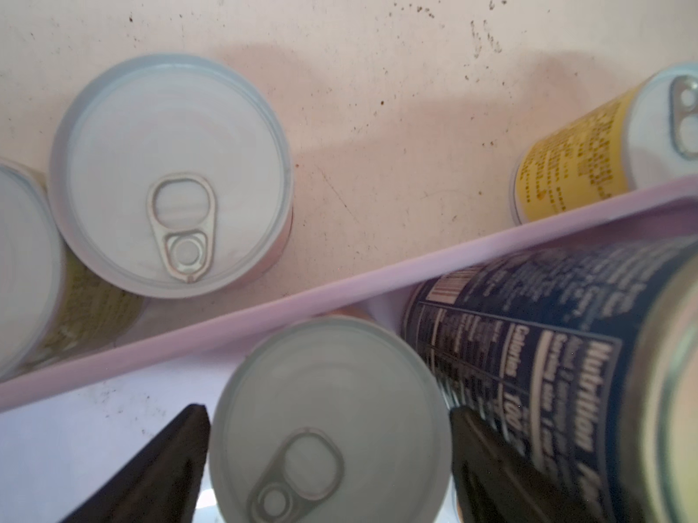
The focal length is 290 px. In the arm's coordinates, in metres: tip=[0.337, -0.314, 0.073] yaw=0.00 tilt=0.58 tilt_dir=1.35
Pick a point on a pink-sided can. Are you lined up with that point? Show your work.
Pink-sided can: pixel (172, 177)
Spot straight below the gripper: (326, 422)
Error right in the image ≈ -0.051 m
Error up in the image ≈ 0.074 m
Image right, in the arm's axes = (cos(yaw), sin(yaw)) = (cos(0.00), sin(0.00)) = (1.000, 0.000)
Image up, in the arm's axes = (-sin(yaw), cos(yaw)) = (0.000, 1.000)
Move = error right × image right + error up × image up = -0.051 × (1.000, 0.000) + 0.074 × (0.000, 1.000) = (-0.051, 0.074) m
New position = tip + move = (0.337, -0.314) + (-0.051, 0.074) = (0.286, -0.240) m
Distance to move = √((-0.051)² + 0.074²) = 0.090 m
Lined up (within 0.02 m)? 0.090 ≥ 0.02, so no
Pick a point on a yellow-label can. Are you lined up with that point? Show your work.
Yellow-label can: pixel (632, 145)
Spot straight below the gripper: (326, 422)
Error right in the image ≈ 0.124 m
Error up in the image ≈ 0.093 m
Image right, in the arm's axes = (cos(yaw), sin(yaw)) = (cos(0.00), sin(0.00)) = (1.000, 0.000)
Image up, in the arm's axes = (-sin(yaw), cos(yaw)) = (0.000, 1.000)
Move = error right × image right + error up × image up = 0.124 × (1.000, 0.000) + 0.093 × (0.000, 1.000) = (0.124, 0.093) m
New position = tip + move = (0.337, -0.314) + (0.124, 0.093) = (0.461, -0.221) m
Distance to move = √(0.124² + 0.093²) = 0.155 m
Lined up (within 0.02 m)? 0.155 ≥ 0.02, so no
